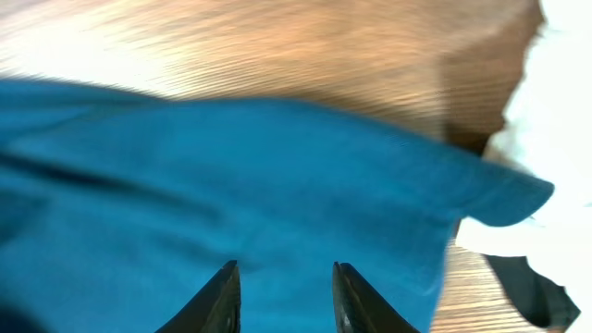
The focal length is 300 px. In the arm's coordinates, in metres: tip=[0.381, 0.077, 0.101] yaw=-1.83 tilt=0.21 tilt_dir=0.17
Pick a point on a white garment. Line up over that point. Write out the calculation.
White garment: pixel (541, 143)
Going straight down, the gripper lands at: (308, 181)
Gap right in the image ~ 0.134 m
Gap up in the image ~ 0.029 m
Image right, in the arm's axes = (cos(yaw), sin(yaw)) = (cos(-1.83), sin(-1.83)) = (-0.256, -0.967)
Image up, in the arm's axes = (-sin(yaw), cos(yaw)) = (0.967, -0.256)
Move = gap right * image right + gap up * image up = 0.134 * (-0.256, -0.967) + 0.029 * (0.967, -0.256) = (-0.006, -0.137) m
New position = tip + move = (0.381, 0.077) + (-0.006, -0.137) = (0.375, -0.060) m
Distance to move = sqrt((-0.006)**2 + (-0.137)**2) = 0.137 m
Already lined up (within 0.02 m)? 0.137 >= 0.02, so no
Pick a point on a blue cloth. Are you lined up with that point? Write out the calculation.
Blue cloth: pixel (157, 188)
Going straight down, the gripper lands at: (308, 181)
Gap right in the image ~ -0.105 m
Gap up in the image ~ -0.008 m
Image right, in the arm's axes = (cos(yaw), sin(yaw)) = (cos(-1.83), sin(-1.83)) = (-0.256, -0.967)
Image up, in the arm's axes = (-sin(yaw), cos(yaw)) = (0.967, -0.256)
Move = gap right * image right + gap up * image up = -0.105 * (-0.256, -0.967) + (-0.008) * (0.967, -0.256) = (0.019, 0.104) m
New position = tip + move = (0.381, 0.077) + (0.019, 0.104) = (0.400, 0.181) m
Distance to move = sqrt(0.019**2 + 0.104**2) = 0.106 m
Lined up (within 0.02 m)? 0.106 >= 0.02, so no
